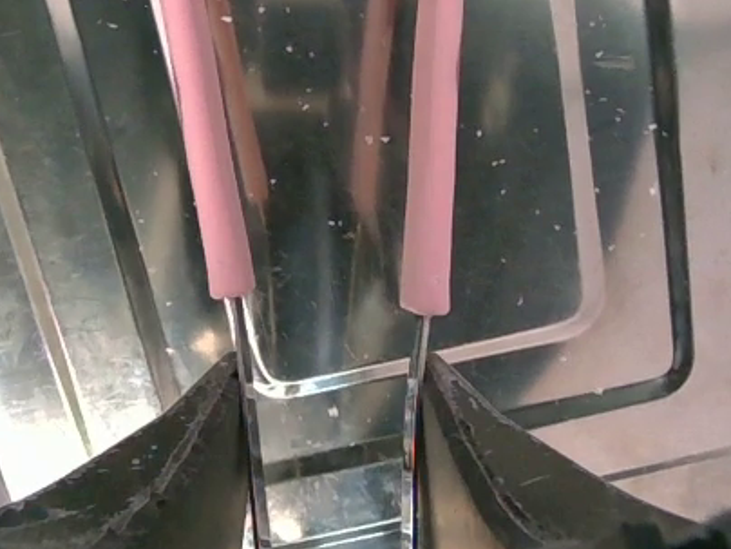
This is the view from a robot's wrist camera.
pixel (80, 515) depth value: 7.3 centimeters.
direct distance pixel (80, 515)–pixel (650, 260): 15.6 centimeters.
measured depth of pixel (478, 288): 19.0 centimeters.
range to pixel (284, 182): 17.8 centimeters.
spatial distance pixel (532, 336) to pixel (284, 182): 7.2 centimeters.
pixel (650, 260) depth value: 19.3 centimeters.
pixel (478, 288) → pixel (107, 84) length: 9.8 centimeters.
